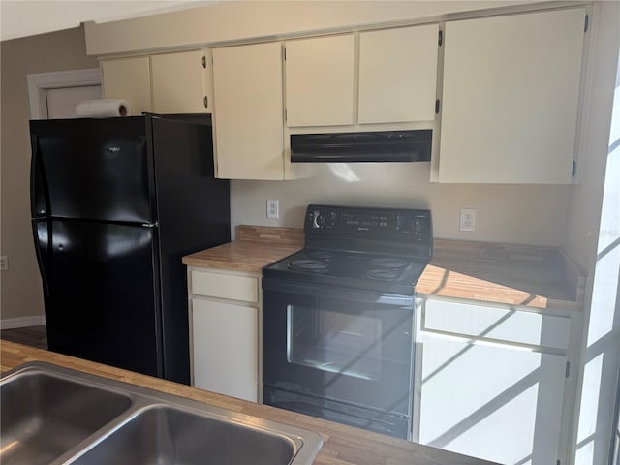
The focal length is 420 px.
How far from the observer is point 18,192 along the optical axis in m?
3.44

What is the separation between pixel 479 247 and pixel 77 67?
123 inches

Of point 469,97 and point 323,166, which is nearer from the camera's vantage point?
point 469,97

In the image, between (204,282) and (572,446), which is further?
(204,282)

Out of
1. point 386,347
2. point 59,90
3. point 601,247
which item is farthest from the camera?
point 59,90

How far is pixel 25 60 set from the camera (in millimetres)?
3320

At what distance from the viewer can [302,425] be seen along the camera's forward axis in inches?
34.6

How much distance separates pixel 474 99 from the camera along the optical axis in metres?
1.81

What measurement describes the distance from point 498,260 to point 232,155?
1.49m

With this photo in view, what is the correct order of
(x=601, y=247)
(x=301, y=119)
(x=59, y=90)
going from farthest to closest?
(x=59, y=90), (x=301, y=119), (x=601, y=247)

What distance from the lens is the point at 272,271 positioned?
1970 millimetres

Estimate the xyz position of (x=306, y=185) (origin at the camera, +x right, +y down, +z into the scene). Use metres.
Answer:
(-0.02, -0.28, 2.51)

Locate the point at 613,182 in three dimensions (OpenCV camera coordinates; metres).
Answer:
(0.98, -0.16, 1.37)

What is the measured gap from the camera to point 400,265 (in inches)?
81.0

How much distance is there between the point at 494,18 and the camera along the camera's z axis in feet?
5.68

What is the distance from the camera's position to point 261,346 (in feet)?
6.78

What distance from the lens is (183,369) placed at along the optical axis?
2.31m

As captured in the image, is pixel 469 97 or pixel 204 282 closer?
pixel 469 97

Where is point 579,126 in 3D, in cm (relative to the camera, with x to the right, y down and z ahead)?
(108, -42, 169)

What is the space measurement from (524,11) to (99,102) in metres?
2.14

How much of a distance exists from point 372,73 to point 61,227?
179 cm

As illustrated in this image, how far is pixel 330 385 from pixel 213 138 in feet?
4.75

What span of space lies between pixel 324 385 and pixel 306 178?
117 centimetres
